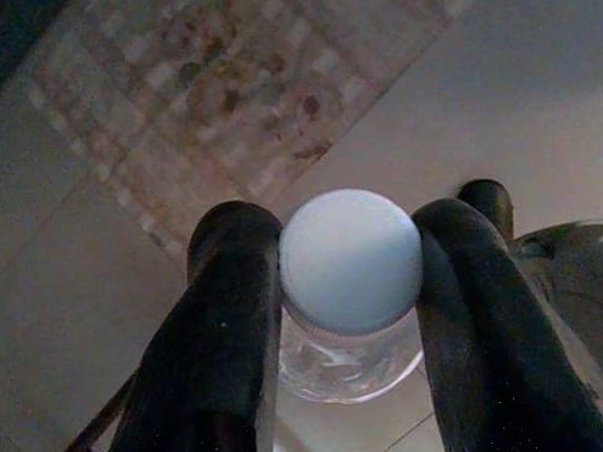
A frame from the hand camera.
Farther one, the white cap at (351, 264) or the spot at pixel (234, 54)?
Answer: the spot at pixel (234, 54)
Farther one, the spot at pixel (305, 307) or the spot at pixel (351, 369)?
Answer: the spot at pixel (351, 369)
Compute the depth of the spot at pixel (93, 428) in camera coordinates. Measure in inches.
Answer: approx. 26.4 inches
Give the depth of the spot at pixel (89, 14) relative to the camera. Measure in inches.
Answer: approx. 28.4 inches
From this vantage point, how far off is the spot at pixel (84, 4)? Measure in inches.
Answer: approx. 28.3 inches
